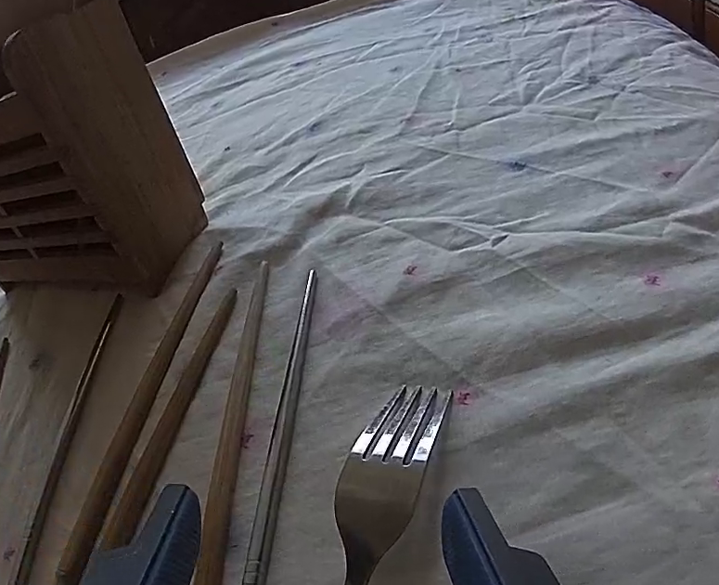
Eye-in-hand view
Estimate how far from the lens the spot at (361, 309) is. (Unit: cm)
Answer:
About 21.6 centimetres.
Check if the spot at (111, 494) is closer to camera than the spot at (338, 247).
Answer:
Yes.
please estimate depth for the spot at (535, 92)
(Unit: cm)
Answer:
About 30.4 centimetres.
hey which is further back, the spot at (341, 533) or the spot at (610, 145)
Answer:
The spot at (610, 145).
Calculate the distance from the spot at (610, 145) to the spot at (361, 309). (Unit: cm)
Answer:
About 14.8 centimetres.
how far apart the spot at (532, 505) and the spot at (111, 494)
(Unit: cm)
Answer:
About 14.3 centimetres.
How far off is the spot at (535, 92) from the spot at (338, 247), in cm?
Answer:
About 15.7 centimetres.
